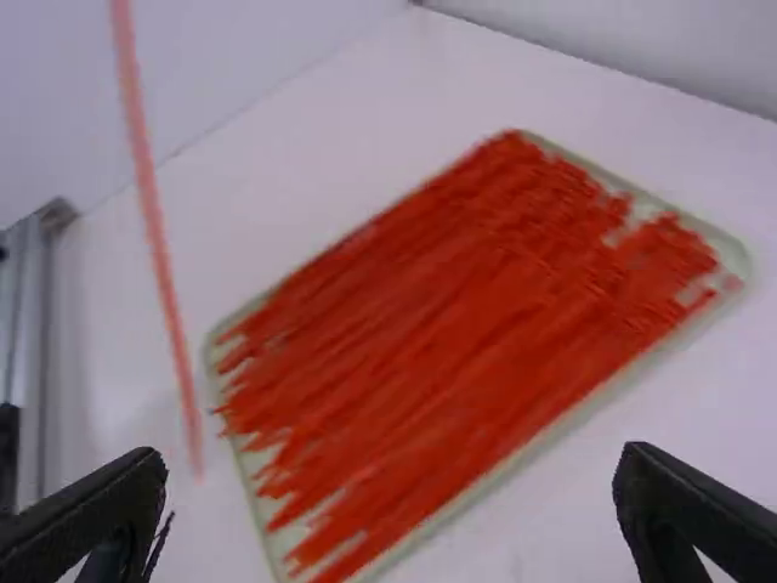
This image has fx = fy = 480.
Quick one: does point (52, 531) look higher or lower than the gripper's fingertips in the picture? Lower.
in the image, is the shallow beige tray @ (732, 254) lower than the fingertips No.
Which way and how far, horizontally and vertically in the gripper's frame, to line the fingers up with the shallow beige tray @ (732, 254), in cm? 23cm to the right / 4cm down.
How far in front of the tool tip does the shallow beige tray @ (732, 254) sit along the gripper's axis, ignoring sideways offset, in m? 0.23m.
